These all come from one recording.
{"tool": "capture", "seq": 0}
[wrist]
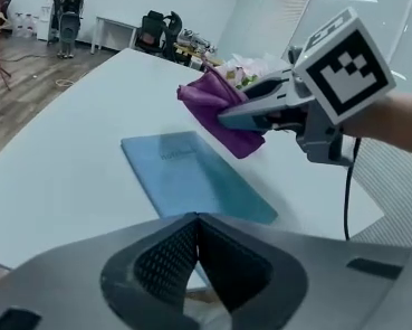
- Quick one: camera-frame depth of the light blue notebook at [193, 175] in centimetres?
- 24.1 cm
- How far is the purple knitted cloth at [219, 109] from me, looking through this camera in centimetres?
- 21.7 cm
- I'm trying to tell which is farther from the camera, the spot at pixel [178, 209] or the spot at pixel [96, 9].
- the spot at pixel [96, 9]
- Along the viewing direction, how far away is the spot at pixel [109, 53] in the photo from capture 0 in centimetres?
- 284.4 cm
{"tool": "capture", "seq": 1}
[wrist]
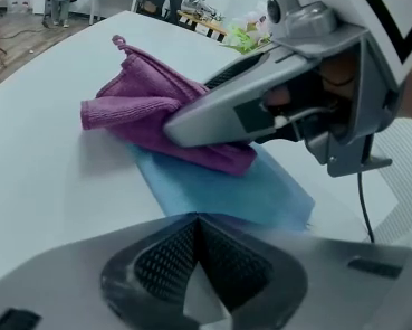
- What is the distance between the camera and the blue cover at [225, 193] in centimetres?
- 14.8 cm
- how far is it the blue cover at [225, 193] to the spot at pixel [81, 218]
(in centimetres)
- 11.0 cm
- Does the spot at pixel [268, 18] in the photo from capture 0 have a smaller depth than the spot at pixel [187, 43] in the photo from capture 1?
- no
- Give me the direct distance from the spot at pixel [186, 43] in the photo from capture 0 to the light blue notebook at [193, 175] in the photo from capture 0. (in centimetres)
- 225.4 cm
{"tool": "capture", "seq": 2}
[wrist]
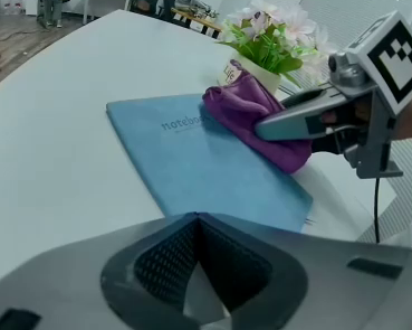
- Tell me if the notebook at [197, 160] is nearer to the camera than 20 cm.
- yes
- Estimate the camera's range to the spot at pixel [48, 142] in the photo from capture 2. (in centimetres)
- 10.7 cm
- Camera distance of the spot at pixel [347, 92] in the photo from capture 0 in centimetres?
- 10.2 cm
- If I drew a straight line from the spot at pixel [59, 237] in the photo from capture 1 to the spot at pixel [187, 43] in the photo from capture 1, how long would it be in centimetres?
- 60.7 cm
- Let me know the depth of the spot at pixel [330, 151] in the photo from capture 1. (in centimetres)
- 12.3 cm
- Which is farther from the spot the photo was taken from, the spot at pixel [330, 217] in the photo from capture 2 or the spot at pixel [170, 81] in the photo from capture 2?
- the spot at pixel [170, 81] in the photo from capture 2
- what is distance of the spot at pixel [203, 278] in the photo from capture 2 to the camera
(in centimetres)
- 11.7 cm
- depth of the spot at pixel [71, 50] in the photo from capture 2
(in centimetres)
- 19.1 cm
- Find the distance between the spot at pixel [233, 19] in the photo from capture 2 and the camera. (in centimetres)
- 20.8 cm
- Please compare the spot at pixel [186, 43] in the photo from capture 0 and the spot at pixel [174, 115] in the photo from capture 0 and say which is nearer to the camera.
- the spot at pixel [174, 115] in the photo from capture 0
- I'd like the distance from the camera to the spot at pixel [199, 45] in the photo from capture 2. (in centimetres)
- 50.6 cm
